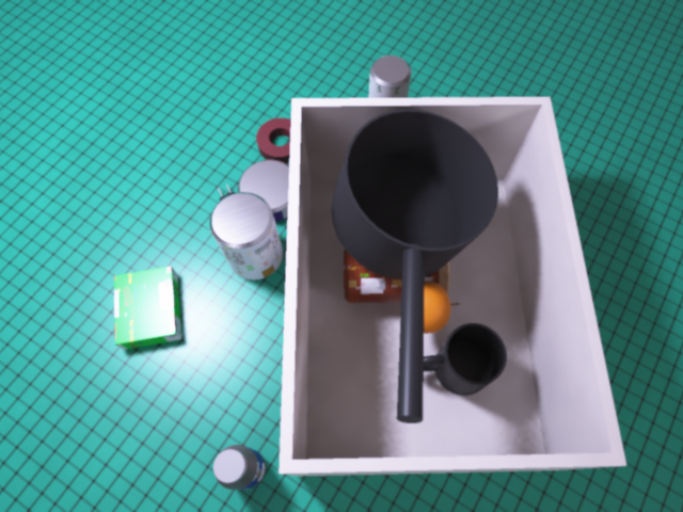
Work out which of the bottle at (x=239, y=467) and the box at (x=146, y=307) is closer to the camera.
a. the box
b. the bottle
b
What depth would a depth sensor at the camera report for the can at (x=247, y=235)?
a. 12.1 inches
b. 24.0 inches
b
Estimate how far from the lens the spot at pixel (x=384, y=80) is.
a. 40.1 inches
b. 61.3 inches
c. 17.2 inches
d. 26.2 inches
d
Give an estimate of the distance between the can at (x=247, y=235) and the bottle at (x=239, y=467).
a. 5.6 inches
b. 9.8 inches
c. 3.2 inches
b
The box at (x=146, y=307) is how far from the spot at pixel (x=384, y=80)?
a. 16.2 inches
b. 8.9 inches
a
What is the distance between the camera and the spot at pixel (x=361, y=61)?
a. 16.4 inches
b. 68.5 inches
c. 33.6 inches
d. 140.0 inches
c
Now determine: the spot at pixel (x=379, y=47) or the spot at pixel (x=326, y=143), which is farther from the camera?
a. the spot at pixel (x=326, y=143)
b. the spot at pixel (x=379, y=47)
b
